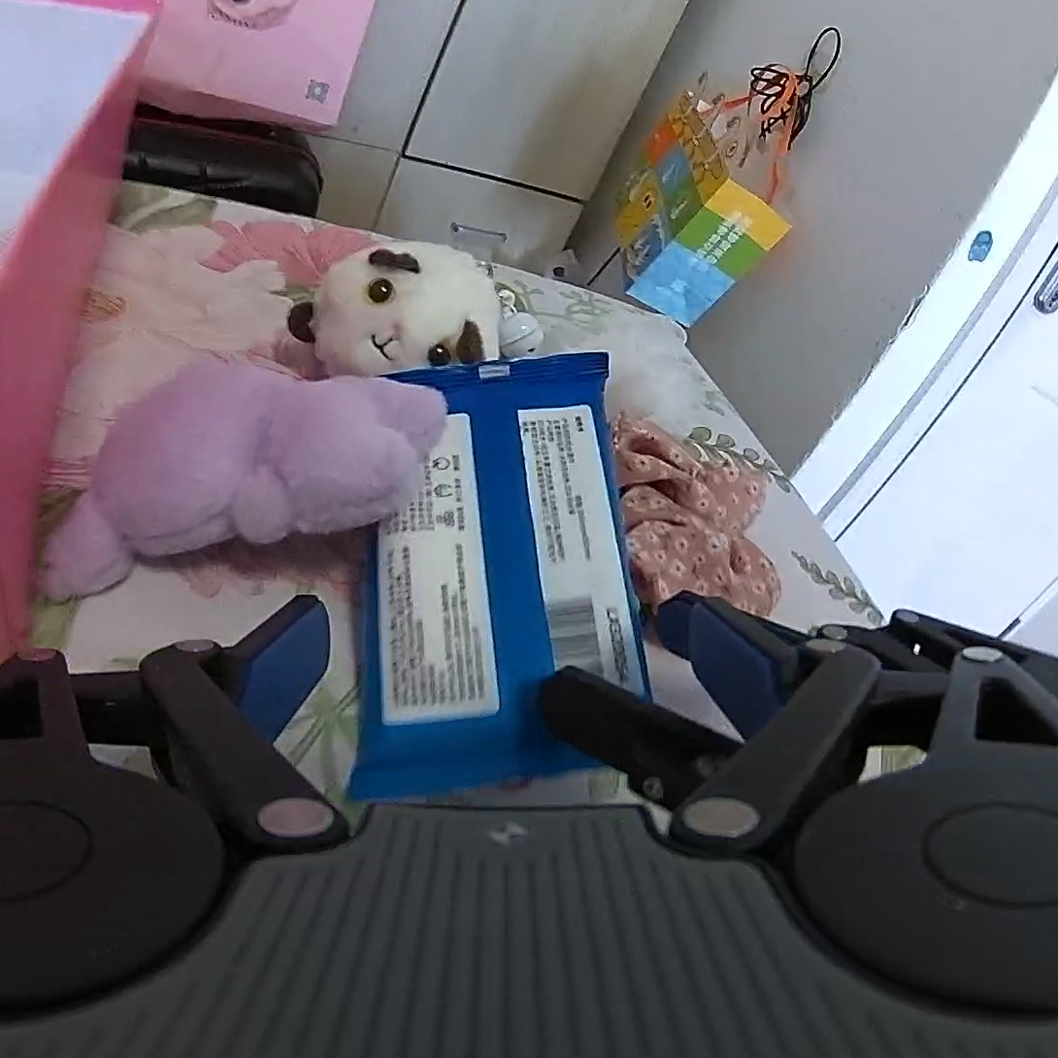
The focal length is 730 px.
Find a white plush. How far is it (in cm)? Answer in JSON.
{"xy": [398, 306], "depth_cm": 24.9}
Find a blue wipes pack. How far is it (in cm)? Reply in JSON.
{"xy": [495, 558], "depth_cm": 18.6}
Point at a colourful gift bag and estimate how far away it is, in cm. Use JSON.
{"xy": [699, 238], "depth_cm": 79.2}
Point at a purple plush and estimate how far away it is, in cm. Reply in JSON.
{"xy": [262, 471], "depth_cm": 16.9}
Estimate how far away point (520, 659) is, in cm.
17.3
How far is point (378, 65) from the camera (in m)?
0.923
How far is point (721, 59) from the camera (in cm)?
95.9
